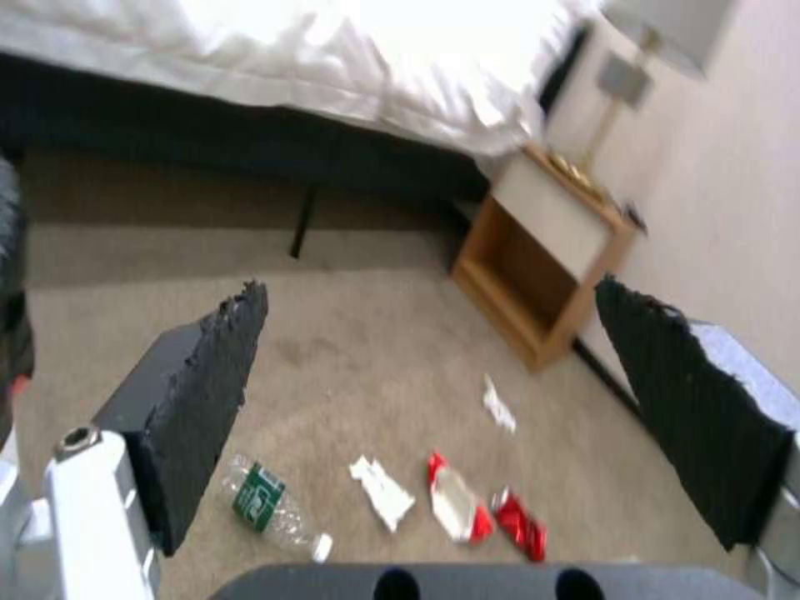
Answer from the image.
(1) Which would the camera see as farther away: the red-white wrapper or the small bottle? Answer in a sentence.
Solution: The red-white wrapper is further away.
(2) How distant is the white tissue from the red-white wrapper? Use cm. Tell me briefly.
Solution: About 14.5 centimeters apart.
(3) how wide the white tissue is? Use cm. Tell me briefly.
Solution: Around 5.8 centimeters, I'd say.
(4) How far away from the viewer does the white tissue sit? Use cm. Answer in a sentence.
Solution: It's roughly 72.0 centimeters from the lens.
